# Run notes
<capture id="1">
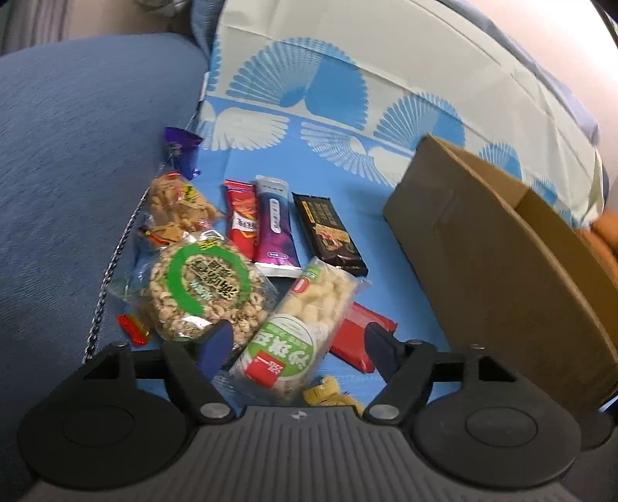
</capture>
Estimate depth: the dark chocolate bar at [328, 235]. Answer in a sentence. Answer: Measured from the camera, the dark chocolate bar at [328, 235] is 280 mm away.
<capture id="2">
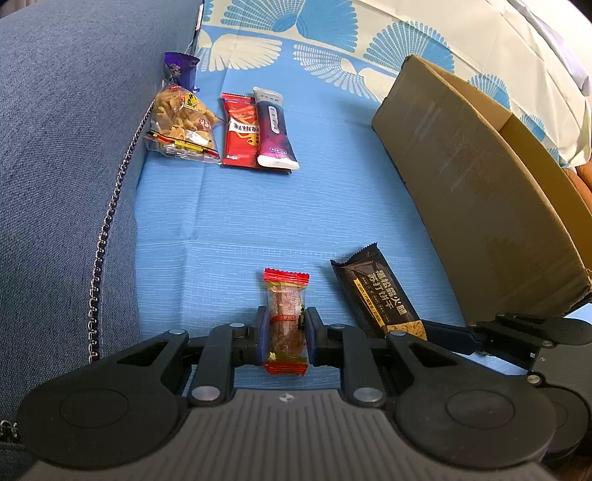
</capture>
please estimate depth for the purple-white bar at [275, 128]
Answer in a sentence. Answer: The purple-white bar at [275, 128] has a depth from the camera of 265 mm.
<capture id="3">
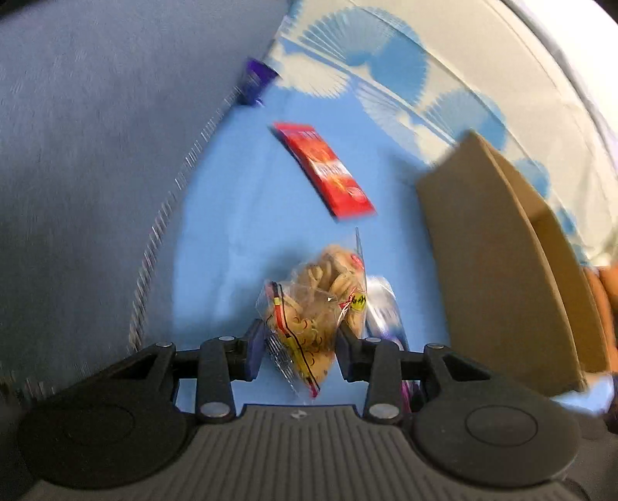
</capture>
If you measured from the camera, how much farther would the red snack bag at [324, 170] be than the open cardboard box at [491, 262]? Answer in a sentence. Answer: Along the viewing axis, the red snack bag at [324, 170] lies beyond the open cardboard box at [491, 262] by 62 mm.
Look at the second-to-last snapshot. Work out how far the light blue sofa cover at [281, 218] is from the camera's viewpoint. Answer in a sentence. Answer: The scene depth at the light blue sofa cover at [281, 218] is 227 mm.
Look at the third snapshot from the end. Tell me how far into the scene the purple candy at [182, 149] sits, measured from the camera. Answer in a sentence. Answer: The camera sees the purple candy at [182, 149] at a depth of 247 mm.
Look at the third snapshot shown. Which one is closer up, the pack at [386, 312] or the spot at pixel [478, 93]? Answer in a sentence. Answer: When the pack at [386, 312] and the spot at pixel [478, 93] are compared by distance to the camera, the closer is the pack at [386, 312].
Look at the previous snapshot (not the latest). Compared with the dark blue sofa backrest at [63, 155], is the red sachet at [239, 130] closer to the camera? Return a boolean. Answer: False
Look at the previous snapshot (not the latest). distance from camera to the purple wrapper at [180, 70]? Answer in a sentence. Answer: The camera is separated from the purple wrapper at [180, 70] by 236 mm.
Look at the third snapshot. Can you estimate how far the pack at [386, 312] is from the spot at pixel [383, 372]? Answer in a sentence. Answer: A straight line from the spot at pixel [383, 372] to the pack at [386, 312] would be 177 mm long.
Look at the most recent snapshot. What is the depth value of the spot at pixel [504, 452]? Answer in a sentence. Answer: Seen from the camera, the spot at pixel [504, 452] lies at a depth of 37 mm.
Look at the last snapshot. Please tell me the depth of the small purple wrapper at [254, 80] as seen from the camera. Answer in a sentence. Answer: In camera coordinates, the small purple wrapper at [254, 80] has a depth of 265 mm.
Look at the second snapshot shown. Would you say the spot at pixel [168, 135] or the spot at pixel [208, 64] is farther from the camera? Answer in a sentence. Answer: Of the spot at pixel [168, 135] and the spot at pixel [208, 64], the one farther from the camera is the spot at pixel [208, 64].
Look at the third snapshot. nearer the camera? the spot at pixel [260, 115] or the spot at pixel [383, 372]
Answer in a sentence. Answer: Between the spot at pixel [260, 115] and the spot at pixel [383, 372], the one that comes first in depth is the spot at pixel [383, 372].
